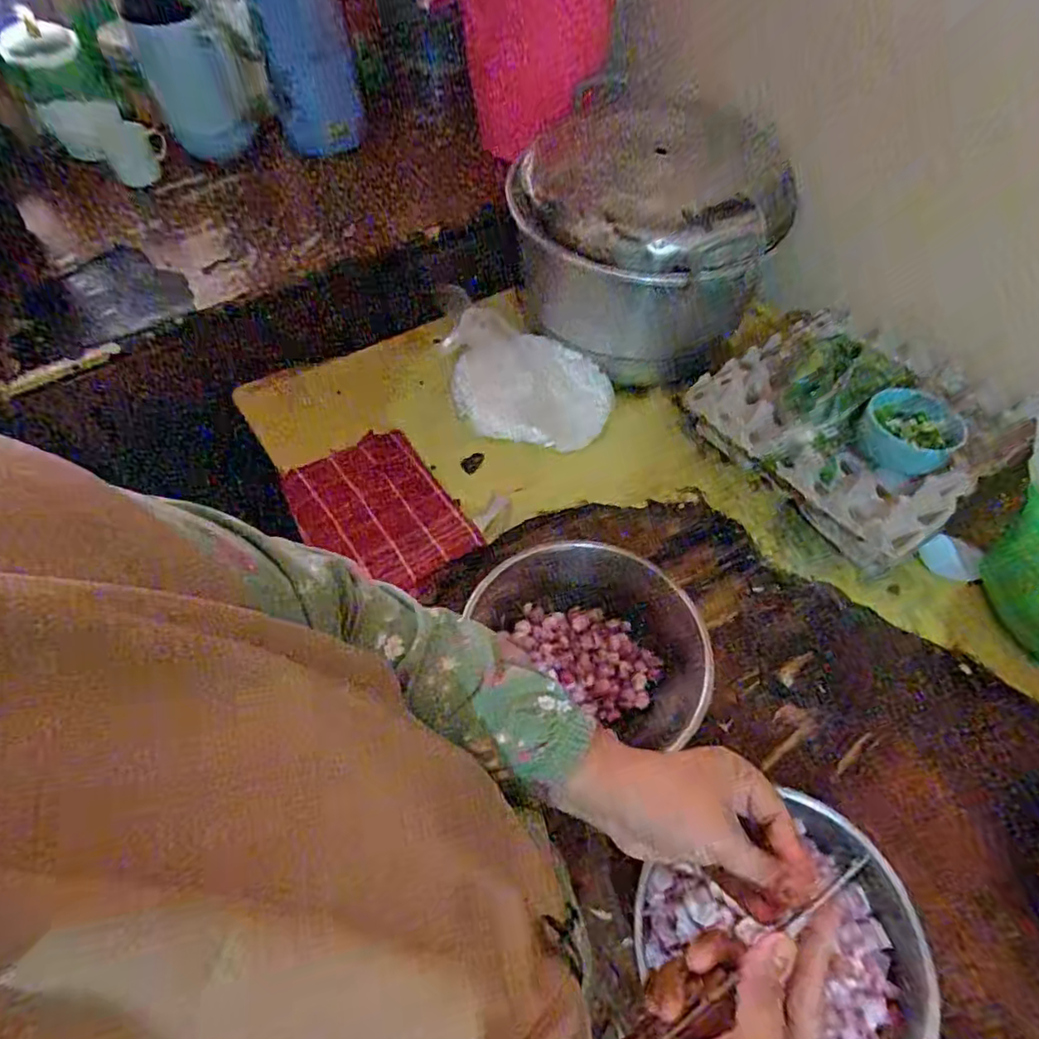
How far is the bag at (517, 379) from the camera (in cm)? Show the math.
Endpoints: (440, 343), (602, 431)
Actual span: about 24.6 cm
Apparent span = sqrt((602 - 440)^2 + (431 - 343)^2) = 184 px
Focal length: about 590 px
Distance from the camera = focal length * actual span / apparent span = 590 * 24.6 / 184 = 78.9 cm
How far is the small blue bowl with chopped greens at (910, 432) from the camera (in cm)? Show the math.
Endpoints: (855, 432), (966, 432)
Actual span: about 12.3 cm
Apparent span = 966 - 855 = 111 px
Distance from the camera = focal length * actual span / apparent span = 590 * 12.3 / 111 = 65.4 cm
